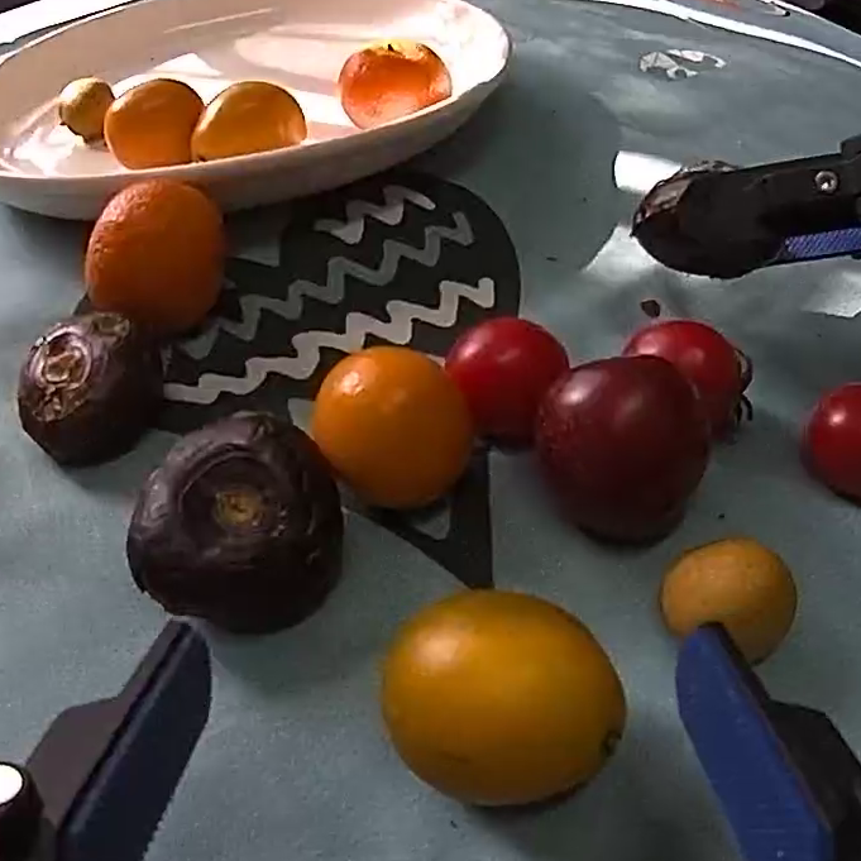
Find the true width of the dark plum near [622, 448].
about 4cm

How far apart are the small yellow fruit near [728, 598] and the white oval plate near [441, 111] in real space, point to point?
about 19cm

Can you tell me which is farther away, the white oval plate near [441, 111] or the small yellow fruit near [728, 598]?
the white oval plate

